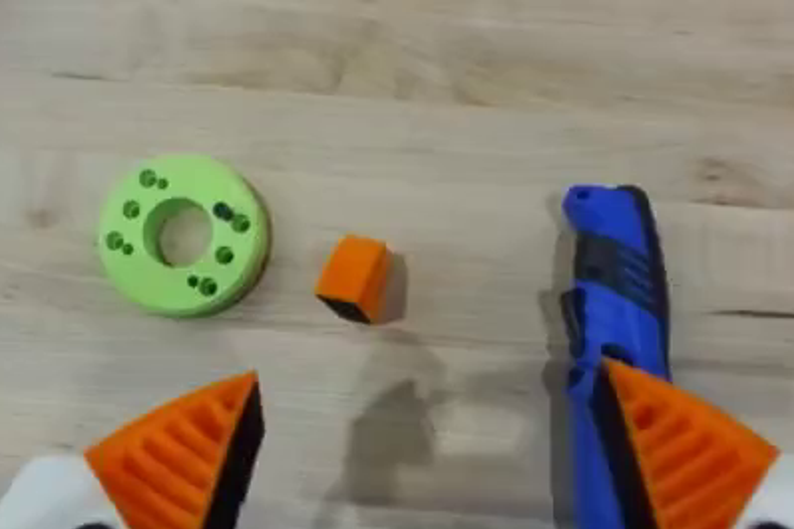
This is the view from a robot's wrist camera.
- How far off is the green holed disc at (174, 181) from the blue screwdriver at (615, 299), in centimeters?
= 24.2
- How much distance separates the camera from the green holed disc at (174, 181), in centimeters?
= 39.4
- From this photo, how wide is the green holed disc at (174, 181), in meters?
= 0.091
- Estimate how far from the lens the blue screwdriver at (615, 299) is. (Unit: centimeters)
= 36.3
